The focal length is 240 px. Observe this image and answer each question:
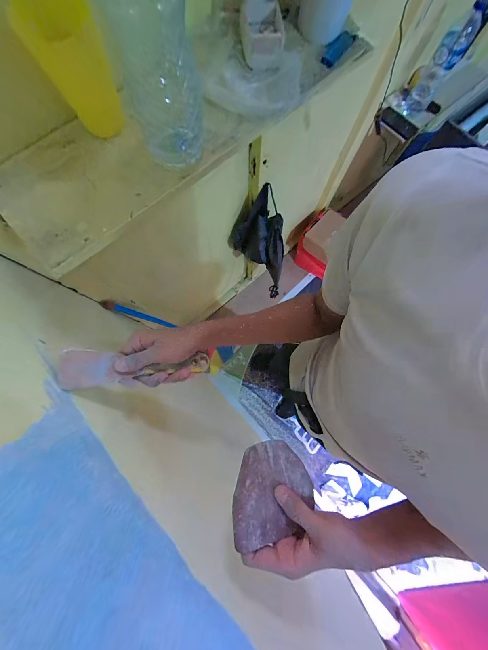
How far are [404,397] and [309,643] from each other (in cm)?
62.6

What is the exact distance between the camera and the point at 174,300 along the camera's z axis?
1288mm

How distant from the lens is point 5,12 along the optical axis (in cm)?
24.3

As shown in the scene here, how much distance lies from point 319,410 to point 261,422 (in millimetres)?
1127

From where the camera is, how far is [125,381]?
0.326 meters

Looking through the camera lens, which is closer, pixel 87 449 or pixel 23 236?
pixel 87 449

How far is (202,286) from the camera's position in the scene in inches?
51.55

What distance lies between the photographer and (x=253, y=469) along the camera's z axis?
0.286 m

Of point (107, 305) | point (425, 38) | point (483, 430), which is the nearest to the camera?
point (483, 430)

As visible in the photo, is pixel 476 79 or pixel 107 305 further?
pixel 476 79

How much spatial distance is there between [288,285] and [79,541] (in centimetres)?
176.0

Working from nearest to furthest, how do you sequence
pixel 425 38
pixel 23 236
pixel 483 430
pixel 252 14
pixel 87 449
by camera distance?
pixel 483 430
pixel 87 449
pixel 23 236
pixel 252 14
pixel 425 38

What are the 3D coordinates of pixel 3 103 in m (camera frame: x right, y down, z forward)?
(-0.299, -0.276, 0.298)

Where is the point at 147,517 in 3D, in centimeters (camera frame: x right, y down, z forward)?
(-9.9, 19.6, 24.5)

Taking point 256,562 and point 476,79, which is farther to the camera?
point 476,79

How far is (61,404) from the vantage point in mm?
266

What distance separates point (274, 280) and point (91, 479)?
1192 millimetres

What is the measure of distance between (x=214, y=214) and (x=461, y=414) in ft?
3.255

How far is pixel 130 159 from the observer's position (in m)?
0.365

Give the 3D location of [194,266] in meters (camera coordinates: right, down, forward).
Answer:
(-0.242, -0.285, 1.157)

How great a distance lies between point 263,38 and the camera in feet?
1.162

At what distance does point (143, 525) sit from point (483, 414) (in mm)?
297

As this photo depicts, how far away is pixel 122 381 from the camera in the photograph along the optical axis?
0.323 m
